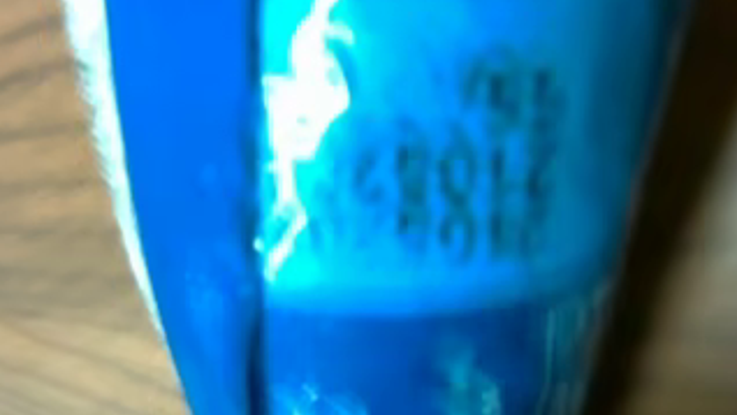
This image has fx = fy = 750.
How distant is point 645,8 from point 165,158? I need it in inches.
1.4

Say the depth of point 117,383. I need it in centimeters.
14.1

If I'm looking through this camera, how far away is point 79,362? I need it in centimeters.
14.8

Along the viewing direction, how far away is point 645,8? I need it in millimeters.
53

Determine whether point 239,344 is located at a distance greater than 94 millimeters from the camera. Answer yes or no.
No

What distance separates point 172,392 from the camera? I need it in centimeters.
13.0

